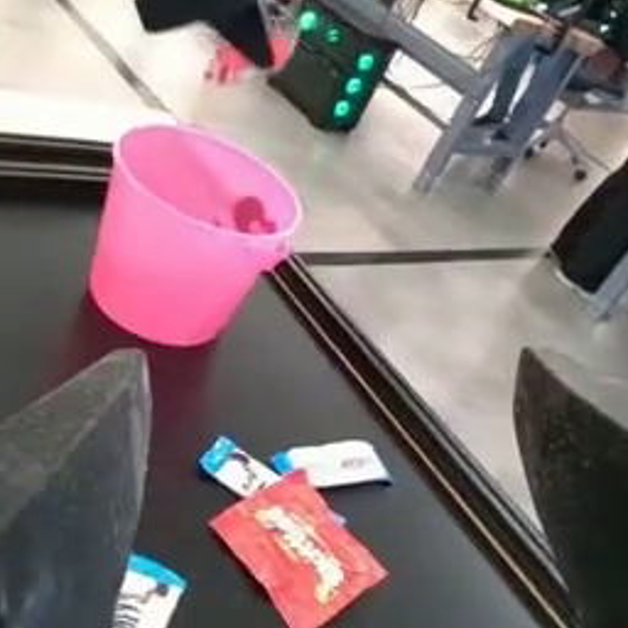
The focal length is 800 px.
<question>When the red packet seen at <280, 531> is pulled away from the slim candy bar seen at <153, 587>, which side of the red packet seen at <280, 531> goes last, right or left?</question>
<answer>Left.</answer>
<question>A curtain drawn sideways across the camera's view hides the red packet seen at <280, 531> sooner than the slim candy bar seen at <153, 587>. Was it drawn from the right or left?</question>
<answer>Right.</answer>
